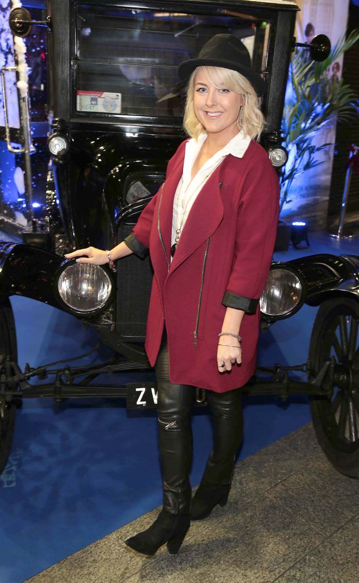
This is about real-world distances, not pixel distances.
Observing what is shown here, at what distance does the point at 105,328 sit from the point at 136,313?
16 cm

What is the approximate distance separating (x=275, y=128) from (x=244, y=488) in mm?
1862

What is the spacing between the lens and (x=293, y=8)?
9.53 ft

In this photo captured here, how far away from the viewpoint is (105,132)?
120 inches

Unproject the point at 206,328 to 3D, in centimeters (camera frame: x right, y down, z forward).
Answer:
(8, 11, 180)

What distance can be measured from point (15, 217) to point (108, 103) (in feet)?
12.2

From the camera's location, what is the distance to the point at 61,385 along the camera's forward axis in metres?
2.35

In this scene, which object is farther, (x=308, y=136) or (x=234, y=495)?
(x=308, y=136)

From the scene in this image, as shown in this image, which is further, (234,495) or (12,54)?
(12,54)

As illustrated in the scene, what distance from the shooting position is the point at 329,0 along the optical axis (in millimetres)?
6949

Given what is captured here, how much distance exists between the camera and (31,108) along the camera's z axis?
5.84m

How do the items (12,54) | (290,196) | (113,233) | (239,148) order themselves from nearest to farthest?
(239,148)
(113,233)
(12,54)
(290,196)

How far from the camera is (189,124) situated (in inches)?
76.4

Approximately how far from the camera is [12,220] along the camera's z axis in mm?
6516

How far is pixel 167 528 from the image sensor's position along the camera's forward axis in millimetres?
1946

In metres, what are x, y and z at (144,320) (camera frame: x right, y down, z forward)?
(-0.15, 0.13, 2.55)

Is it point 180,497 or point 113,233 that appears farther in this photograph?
point 113,233

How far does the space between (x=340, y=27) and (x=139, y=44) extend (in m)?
5.21

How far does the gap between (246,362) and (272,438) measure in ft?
3.64

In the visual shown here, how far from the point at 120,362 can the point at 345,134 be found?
21.8ft

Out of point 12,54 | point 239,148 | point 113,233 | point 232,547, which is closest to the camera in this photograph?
point 239,148

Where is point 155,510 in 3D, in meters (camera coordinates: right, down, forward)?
(-0.09, 0.86, 2.31)

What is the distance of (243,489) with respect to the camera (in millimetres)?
2457
